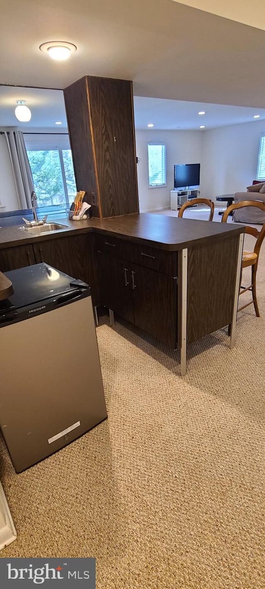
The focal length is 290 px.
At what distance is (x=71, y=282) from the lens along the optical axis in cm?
137

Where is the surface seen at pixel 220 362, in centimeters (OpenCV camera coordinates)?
(62, 48, 203)

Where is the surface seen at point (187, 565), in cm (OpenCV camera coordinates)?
(19, 93, 100)

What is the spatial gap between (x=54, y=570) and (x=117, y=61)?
2862 mm

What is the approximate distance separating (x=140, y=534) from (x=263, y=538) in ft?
1.47

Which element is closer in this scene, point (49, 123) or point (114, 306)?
point (114, 306)

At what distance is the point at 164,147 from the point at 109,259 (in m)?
7.67

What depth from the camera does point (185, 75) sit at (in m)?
2.51

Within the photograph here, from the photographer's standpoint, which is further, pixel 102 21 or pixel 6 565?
pixel 102 21

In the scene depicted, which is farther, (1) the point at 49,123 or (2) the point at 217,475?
(1) the point at 49,123

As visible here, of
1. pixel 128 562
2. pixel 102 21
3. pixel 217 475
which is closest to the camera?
pixel 128 562

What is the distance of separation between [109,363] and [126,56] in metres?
2.16

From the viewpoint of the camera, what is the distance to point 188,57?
2104 millimetres

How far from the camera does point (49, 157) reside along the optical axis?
22.9ft

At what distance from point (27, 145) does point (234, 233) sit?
6.33 meters

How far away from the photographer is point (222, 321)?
6.73 feet

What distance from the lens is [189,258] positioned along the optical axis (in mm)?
1659

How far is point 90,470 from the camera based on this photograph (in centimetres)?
136

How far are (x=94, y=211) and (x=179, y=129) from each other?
279 inches

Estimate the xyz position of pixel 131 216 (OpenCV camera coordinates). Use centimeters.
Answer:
(-1, -74, 277)

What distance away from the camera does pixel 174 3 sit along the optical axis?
1.36 m

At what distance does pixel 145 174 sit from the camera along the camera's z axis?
8.55 metres

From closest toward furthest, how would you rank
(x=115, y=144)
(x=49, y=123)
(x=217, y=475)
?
(x=217, y=475) → (x=115, y=144) → (x=49, y=123)
